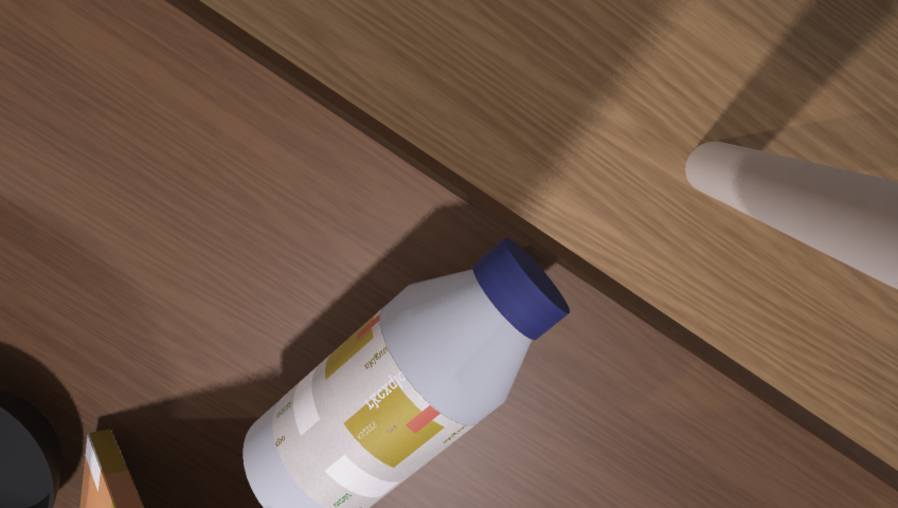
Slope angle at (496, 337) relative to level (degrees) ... 27°
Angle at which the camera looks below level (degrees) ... 74°
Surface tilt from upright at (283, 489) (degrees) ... 76°
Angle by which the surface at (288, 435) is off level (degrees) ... 43°
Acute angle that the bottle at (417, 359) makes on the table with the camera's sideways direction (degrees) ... 43°
